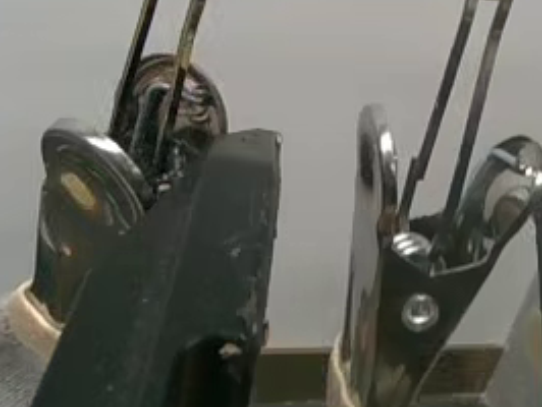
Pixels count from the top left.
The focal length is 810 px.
So how far away from us is the spot at (88,351) in this picture (inches)? Format: JSON
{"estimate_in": 2.7}

Compare the spot at (239,147) with the spot at (98,281): which one is closer to the camera? Format: JSON
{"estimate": "spot at (98,281)"}

What depth would a depth sensor at the camera report for the small metal clip near (404,306) (inches)? Format: JSON
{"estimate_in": 4.7}

